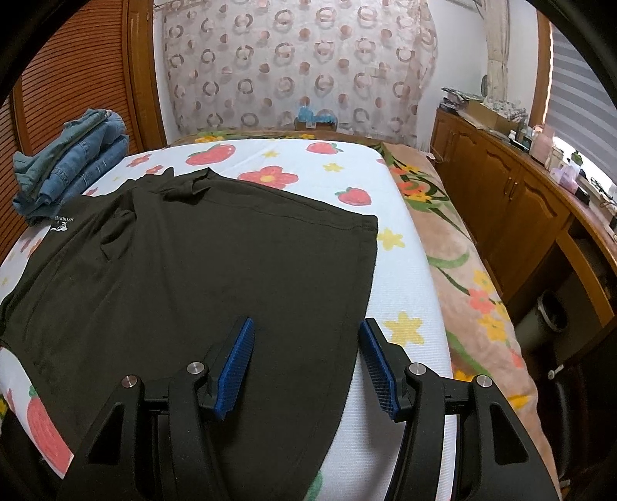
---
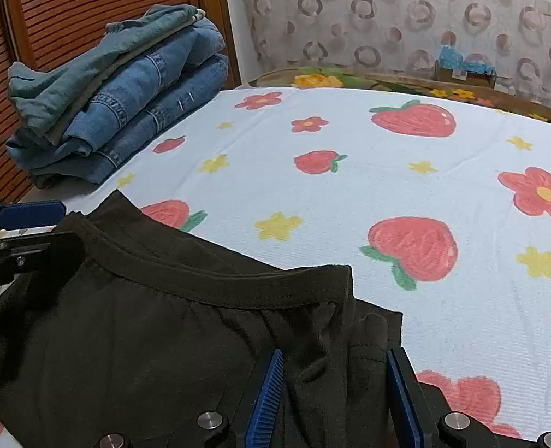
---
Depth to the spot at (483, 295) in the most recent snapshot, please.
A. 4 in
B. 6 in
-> B
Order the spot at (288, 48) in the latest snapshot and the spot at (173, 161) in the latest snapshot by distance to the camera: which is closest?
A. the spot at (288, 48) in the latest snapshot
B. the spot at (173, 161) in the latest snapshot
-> B
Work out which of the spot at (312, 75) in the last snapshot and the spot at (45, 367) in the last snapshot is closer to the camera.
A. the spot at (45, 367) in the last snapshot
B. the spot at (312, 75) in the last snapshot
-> A
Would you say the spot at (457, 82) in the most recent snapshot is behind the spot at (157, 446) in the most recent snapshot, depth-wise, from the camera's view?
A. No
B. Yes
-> B
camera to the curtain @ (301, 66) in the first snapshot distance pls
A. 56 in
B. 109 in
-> A
